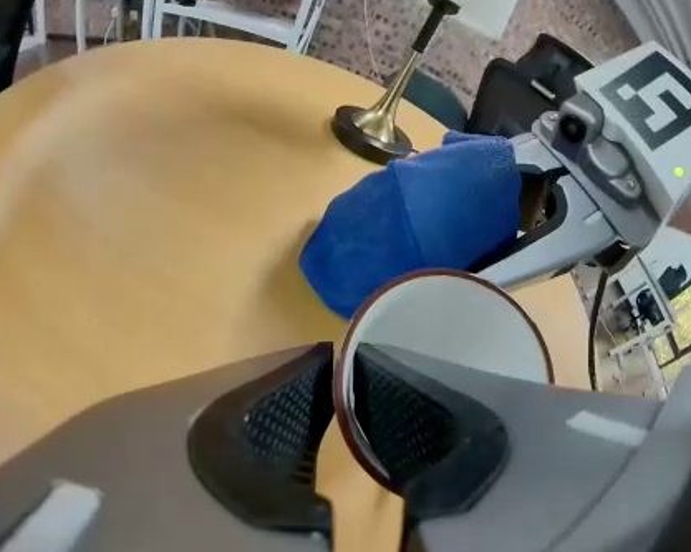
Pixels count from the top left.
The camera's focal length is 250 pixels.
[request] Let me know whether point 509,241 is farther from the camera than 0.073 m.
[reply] yes
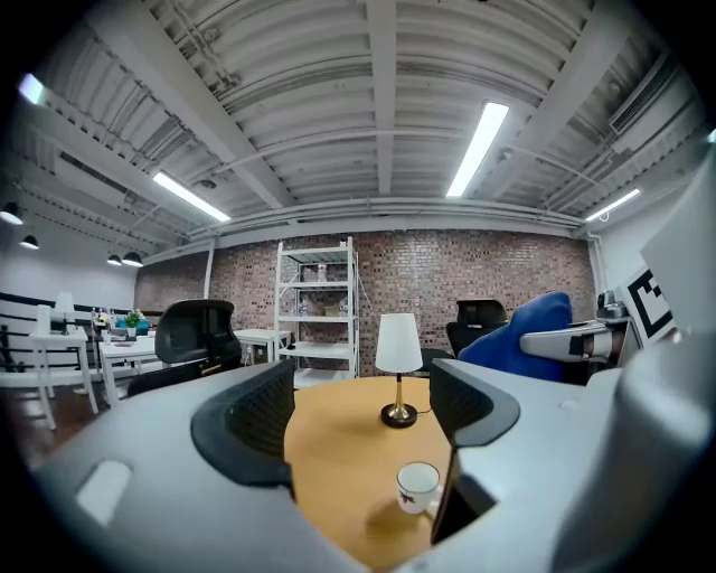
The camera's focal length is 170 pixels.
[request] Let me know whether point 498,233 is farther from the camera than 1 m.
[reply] yes
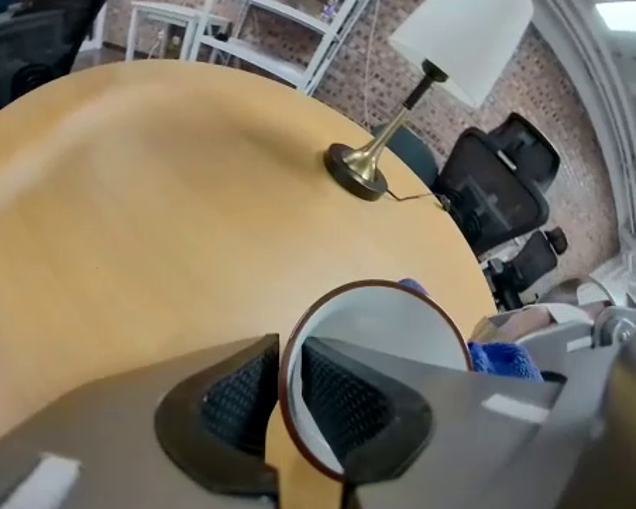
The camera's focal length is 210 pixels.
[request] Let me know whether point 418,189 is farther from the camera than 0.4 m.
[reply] yes
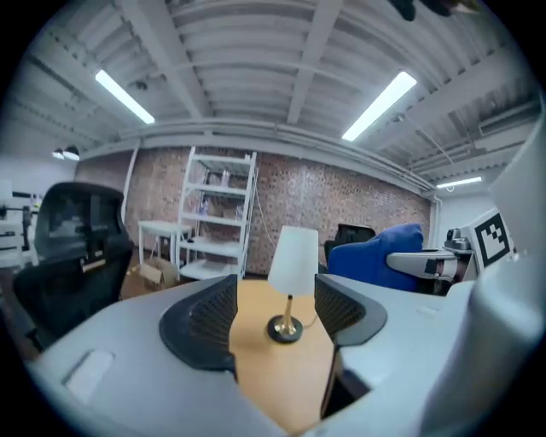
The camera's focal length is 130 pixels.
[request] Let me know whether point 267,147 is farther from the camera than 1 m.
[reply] yes
